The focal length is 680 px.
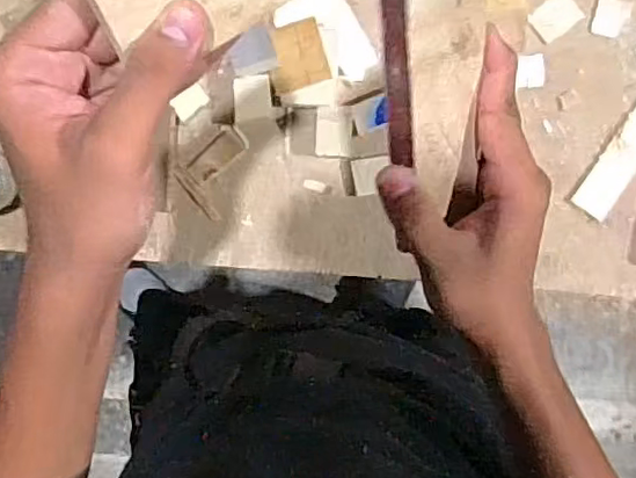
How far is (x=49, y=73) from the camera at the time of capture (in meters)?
0.248

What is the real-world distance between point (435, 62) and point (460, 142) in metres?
0.054

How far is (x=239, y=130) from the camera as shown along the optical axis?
0.726m

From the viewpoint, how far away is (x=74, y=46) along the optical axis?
0.255m

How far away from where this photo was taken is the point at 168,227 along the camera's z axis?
2.383 ft

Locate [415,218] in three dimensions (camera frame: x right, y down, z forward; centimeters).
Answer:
(4.6, -1.0, 32.9)

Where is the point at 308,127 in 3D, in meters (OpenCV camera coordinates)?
(-0.011, -0.119, 0.730)

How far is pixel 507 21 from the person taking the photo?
719 millimetres

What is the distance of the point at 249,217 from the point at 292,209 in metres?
0.047

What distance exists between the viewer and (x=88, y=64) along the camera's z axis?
0.878 ft

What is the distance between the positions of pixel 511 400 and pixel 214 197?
435 millimetres

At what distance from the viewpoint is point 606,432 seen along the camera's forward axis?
1.473 m

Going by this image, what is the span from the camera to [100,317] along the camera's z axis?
0.303 m

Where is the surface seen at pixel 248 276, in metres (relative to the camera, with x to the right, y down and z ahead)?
(-0.154, 0.083, 1.486)

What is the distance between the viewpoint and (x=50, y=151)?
251mm

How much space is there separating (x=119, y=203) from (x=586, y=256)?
59.5 cm
